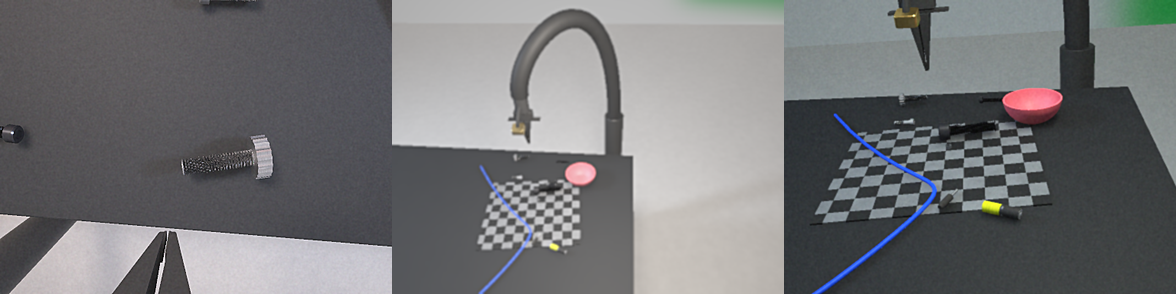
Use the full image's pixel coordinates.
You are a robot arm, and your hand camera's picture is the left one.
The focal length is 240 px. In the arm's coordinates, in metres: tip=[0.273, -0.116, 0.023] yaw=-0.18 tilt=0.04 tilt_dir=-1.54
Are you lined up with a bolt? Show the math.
Bolt: at (250, 157)
Going straight down, the gripper lands at: (175, 187)
Offset right in the picture ≈ 0.050 m
Offset up in the picture ≈ 0.028 m
Picture right, in the arm's axes = (cos(yaw), sin(yaw)) = (cos(-0.18), sin(-0.18)) = (0.984, -0.179)
Picture up, in the arm's axes = (-sin(yaw), cos(yaw)) = (0.179, 0.984)
Move = offset right × picture right + offset up × picture up = 0.050 × (0.984, -0.179) + 0.028 × (0.179, 0.984) = (0.054, 0.019) m
New position = tip + move = (0.273, -0.116) + (0.054, 0.019) = (0.327, -0.097) m
Distance to move = √(0.054² + 0.019²) = 0.057 m
Lined up (within 0.02 m)? 0.057 ≥ 0.02, so no
